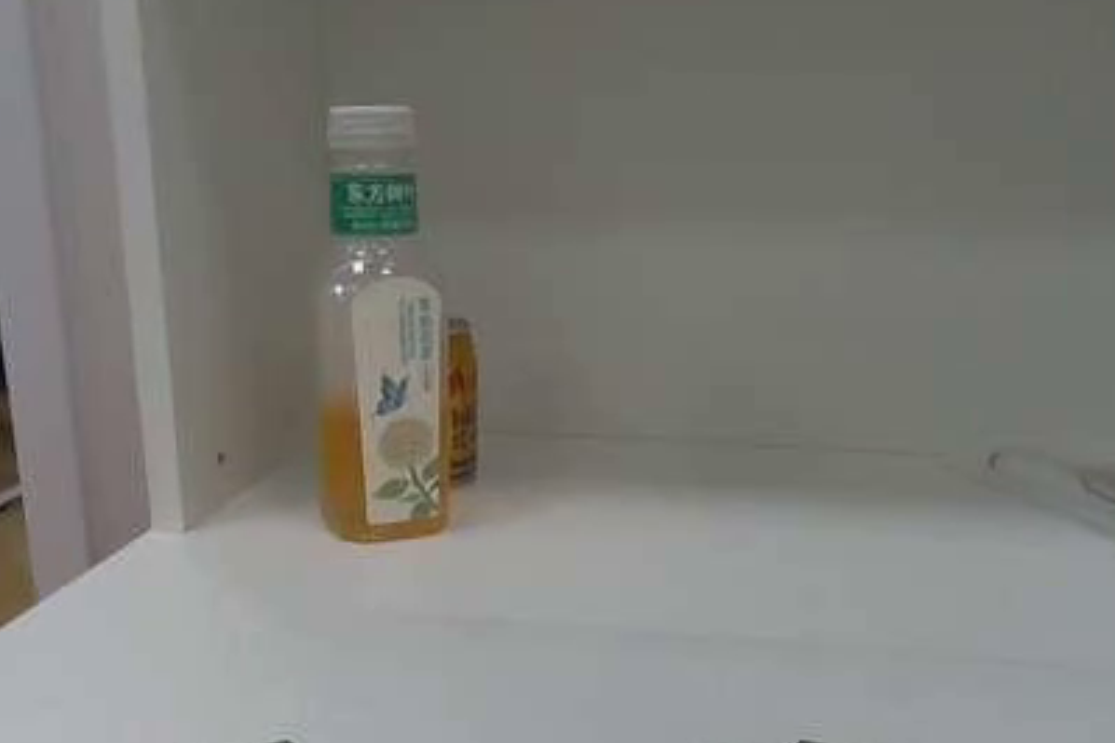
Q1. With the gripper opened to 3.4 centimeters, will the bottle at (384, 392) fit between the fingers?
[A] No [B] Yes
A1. [A] No

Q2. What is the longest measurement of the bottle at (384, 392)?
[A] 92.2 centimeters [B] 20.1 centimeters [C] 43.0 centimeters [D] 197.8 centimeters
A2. [B] 20.1 centimeters

